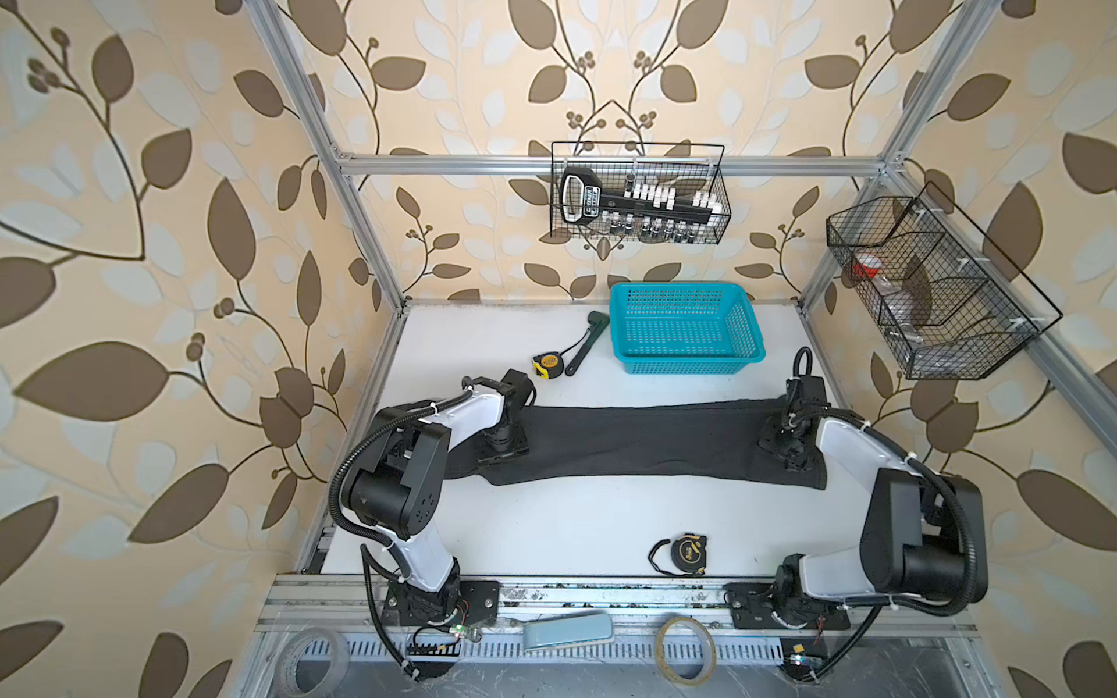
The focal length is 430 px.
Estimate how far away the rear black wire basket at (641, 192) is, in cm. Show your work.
Real size ≈ 21.4 cm
Endpoints: (641, 142), (641, 241)
Apparent size = 241 - 142 = 99 px
Depth = focal length * real size / apparent size = 430 * 21.4 / 99 = 92.9 cm
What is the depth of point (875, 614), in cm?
69.8
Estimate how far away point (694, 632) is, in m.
0.73
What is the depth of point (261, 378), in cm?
74.1
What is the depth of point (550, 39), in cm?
77.2
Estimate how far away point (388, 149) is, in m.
0.93
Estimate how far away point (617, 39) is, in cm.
76.8
